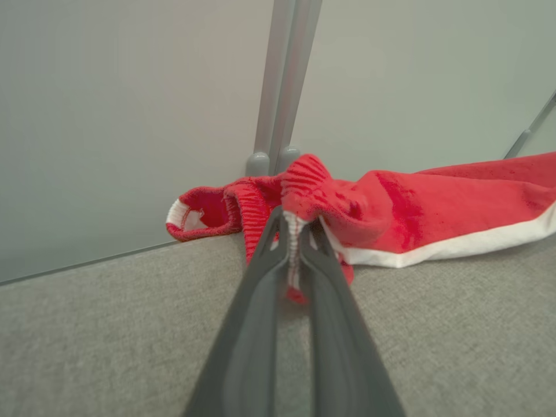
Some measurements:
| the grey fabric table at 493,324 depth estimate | 130 millimetres. |
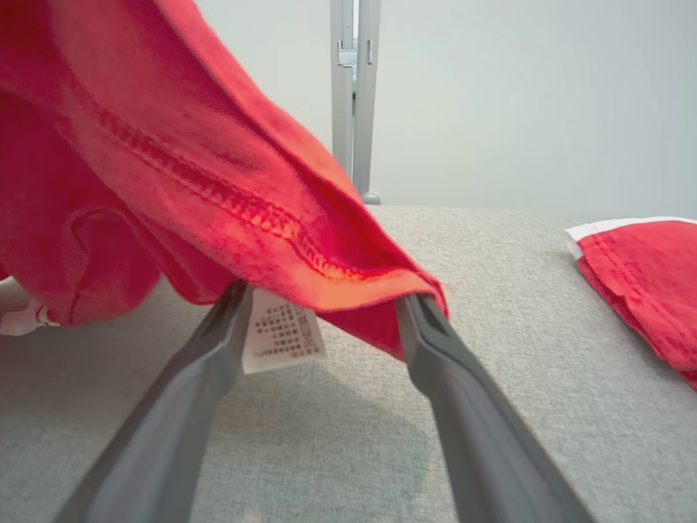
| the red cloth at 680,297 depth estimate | 227 millimetres. |
